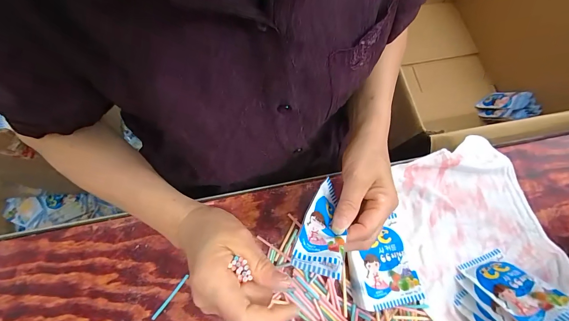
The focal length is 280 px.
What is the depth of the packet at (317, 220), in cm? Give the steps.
Opposite edges: (329, 178), (305, 271)
Physical size: about 9.3 cm
Size in the image = sqrt((329 - 305)^2 + (271 - 178)^2) = 96 px
Depth = focal length * physical size / size in the image = 280 * 9.3 / 96 = 27.1 cm
